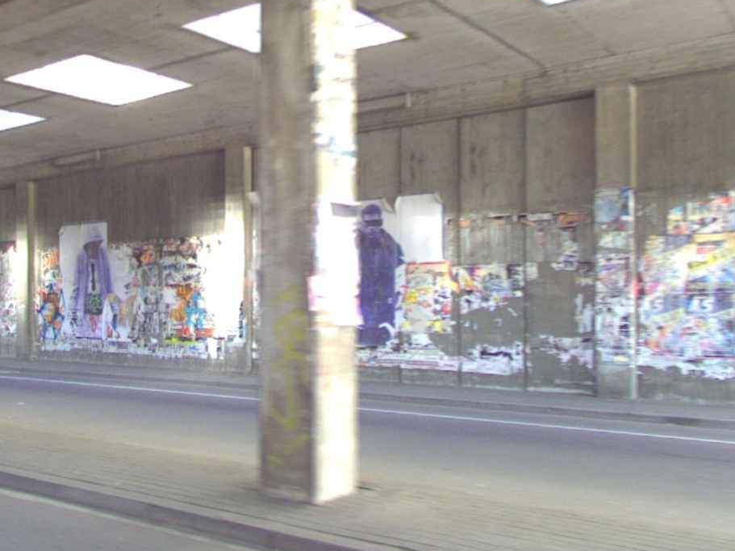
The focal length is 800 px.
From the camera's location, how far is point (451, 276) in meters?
14.0

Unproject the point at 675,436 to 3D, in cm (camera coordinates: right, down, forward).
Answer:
(341, 178, 988)

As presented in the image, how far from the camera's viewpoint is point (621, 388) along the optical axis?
1241cm

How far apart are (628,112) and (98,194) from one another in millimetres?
11669

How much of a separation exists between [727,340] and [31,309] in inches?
601

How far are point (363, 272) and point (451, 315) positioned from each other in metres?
8.43

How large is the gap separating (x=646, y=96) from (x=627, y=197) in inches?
56.6

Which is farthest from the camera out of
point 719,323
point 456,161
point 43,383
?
point 43,383

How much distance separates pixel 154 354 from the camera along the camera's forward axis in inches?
683

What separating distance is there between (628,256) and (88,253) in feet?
39.3

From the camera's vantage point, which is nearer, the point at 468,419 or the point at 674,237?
the point at 468,419

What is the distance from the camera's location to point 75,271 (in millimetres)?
18750

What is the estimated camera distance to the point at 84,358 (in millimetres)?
18487

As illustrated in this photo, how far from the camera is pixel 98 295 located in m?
18.3

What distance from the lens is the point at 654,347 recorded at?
12426 millimetres

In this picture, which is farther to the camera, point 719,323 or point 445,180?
point 445,180

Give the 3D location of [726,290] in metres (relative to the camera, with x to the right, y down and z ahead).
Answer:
(4.76, 0.20, 12.00)

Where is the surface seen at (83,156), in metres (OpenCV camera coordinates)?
(-6.66, -2.73, 18.14)

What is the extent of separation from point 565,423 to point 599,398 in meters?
2.00

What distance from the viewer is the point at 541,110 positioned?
43.8 feet

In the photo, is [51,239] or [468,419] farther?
[51,239]

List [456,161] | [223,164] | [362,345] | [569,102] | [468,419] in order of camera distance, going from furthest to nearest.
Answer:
[223,164]
[456,161]
[569,102]
[468,419]
[362,345]

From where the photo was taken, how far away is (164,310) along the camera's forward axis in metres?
17.2
